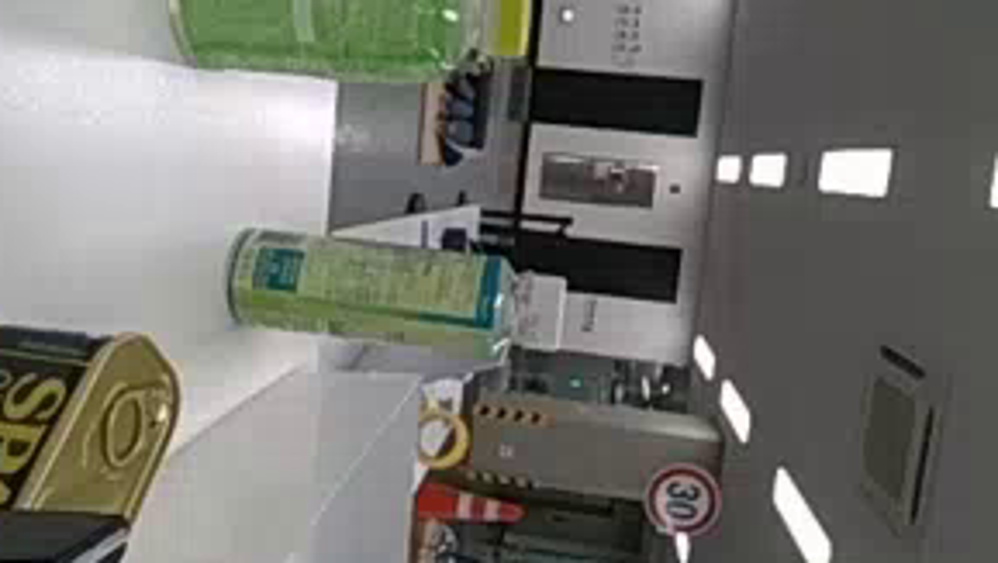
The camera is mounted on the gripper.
Judging by the image, how wide do you think the round red-rimmed sign near (685, 499) is? Tell me briefly.
That'd be about 0.44 meters.
what is distance of the round red-rimmed sign near (685, 499) to the camera
Tell me briefly.
The round red-rimmed sign near (685, 499) sits about 4.66 meters away.
